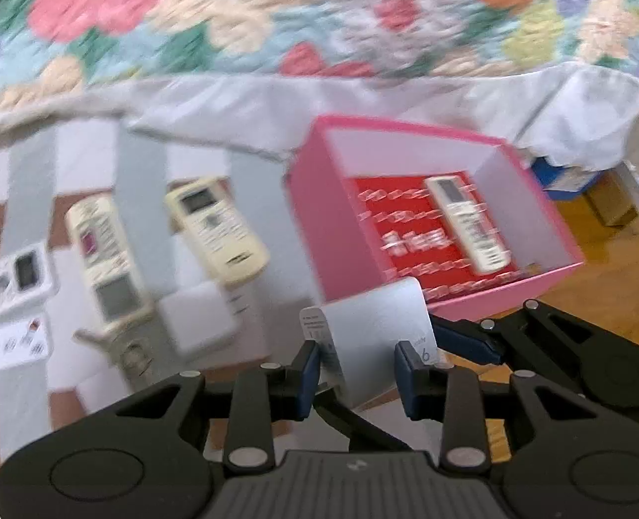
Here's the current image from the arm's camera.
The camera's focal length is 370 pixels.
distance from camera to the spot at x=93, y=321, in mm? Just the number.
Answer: 281
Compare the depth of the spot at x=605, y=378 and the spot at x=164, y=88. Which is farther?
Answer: spot at x=164, y=88
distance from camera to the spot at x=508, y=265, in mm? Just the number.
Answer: 431
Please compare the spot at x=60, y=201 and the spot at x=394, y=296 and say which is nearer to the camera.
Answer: spot at x=394, y=296
